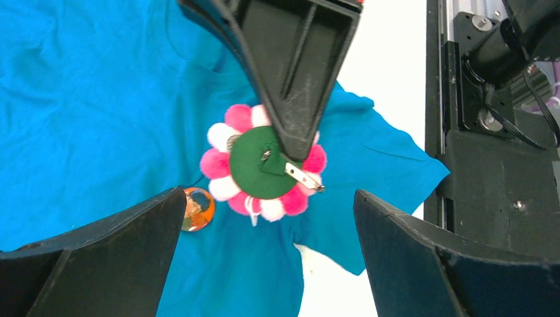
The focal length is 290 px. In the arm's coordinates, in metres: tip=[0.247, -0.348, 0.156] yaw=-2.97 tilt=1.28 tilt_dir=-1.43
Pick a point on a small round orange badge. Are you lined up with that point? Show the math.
Small round orange badge: pixel (201, 204)
Going straight down, the gripper lands at: (267, 199)
Error right in the image ≈ -0.058 m
Error up in the image ≈ 0.025 m
Image right, in the arm's axes = (cos(yaw), sin(yaw)) = (cos(-2.97), sin(-2.97)) = (-0.985, -0.171)
Image up, in the arm's axes = (-sin(yaw), cos(yaw)) = (0.171, -0.985)
Move = error right × image right + error up × image up = -0.058 × (-0.985, -0.171) + 0.025 × (0.171, -0.985) = (0.061, -0.015) m
New position = tip + move = (0.247, -0.348) + (0.061, -0.015) = (0.308, -0.363) m
Length of the move = √(0.061² + (-0.015)²) = 0.063 m
Lined up (within 0.02 m)? 0.063 ≥ 0.02, so no
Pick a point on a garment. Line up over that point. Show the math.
Garment: pixel (121, 79)
Going straight down, the gripper lands at: (267, 199)
Error right in the image ≈ -0.162 m
Error up in the image ≈ 0.166 m
Image right, in the arm's axes = (cos(yaw), sin(yaw)) = (cos(-2.97), sin(-2.97)) = (-0.985, -0.171)
Image up, in the arm's axes = (-sin(yaw), cos(yaw)) = (0.171, -0.985)
Move = error right × image right + error up × image up = -0.162 × (-0.985, -0.171) + 0.166 × (0.171, -0.985) = (0.188, -0.136) m
New position = tip + move = (0.247, -0.348) + (0.188, -0.136) = (0.435, -0.484) m
Length of the move = √(0.188² + (-0.136)²) = 0.232 m
Lined up already (within 0.02 m)? 0.232 ≥ 0.02, so no
